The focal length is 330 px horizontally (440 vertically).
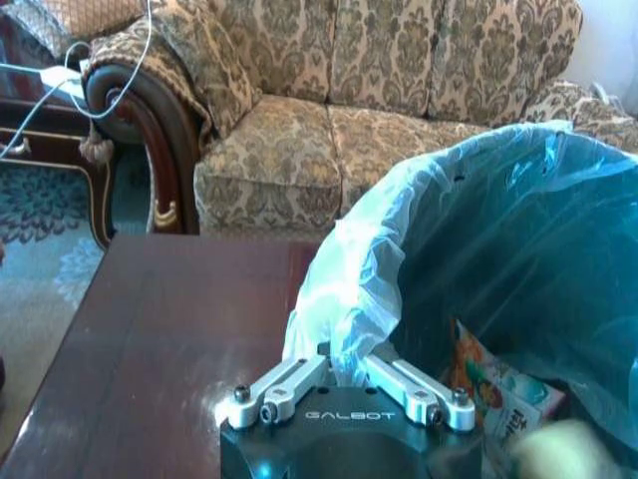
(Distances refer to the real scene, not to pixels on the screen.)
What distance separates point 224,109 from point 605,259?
3.797 feet

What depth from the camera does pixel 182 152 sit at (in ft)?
3.640

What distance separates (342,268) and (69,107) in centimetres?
128.9

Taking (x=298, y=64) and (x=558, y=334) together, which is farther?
(x=298, y=64)

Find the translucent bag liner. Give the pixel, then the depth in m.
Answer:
(349, 289), 0.187 m

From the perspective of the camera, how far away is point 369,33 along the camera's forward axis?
60.30 inches

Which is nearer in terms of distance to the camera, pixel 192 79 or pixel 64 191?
pixel 192 79

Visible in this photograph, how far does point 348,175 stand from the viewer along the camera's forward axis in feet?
3.924

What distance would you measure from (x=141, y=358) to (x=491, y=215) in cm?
54.8

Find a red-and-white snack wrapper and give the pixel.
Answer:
(497, 394)

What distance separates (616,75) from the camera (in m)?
2.085

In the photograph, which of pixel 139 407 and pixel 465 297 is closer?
pixel 465 297

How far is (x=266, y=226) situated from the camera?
1.195 meters

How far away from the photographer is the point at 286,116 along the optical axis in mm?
1395

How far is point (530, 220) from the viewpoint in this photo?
25.6cm

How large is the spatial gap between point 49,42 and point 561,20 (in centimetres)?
227.7

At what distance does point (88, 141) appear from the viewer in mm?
1072

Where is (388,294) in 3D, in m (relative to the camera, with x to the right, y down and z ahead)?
(0.036, 0.022, 0.181)

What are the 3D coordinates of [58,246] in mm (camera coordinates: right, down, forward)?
(-1103, 19, 1342)
